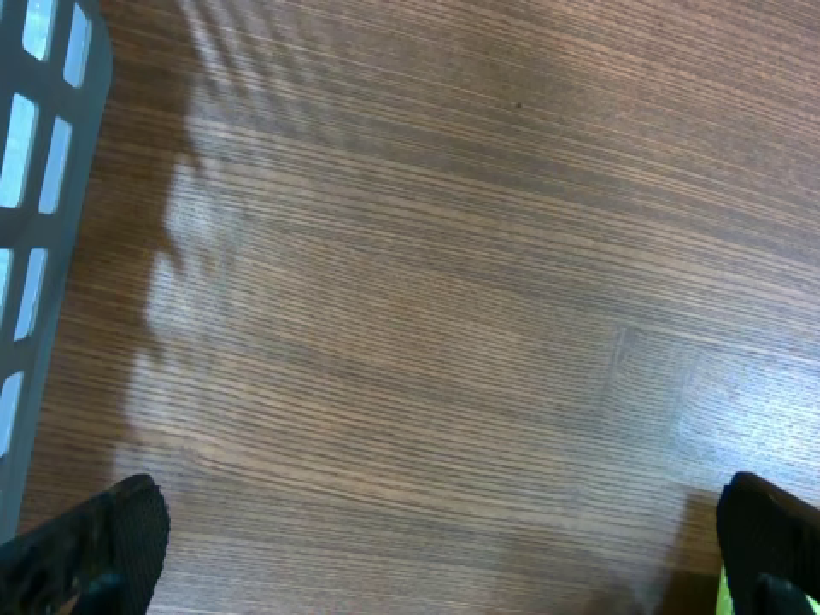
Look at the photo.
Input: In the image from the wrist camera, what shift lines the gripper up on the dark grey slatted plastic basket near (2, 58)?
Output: 10.9cm to the left and 6.8cm up
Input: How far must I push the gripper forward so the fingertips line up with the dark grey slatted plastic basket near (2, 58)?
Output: about 7.7cm
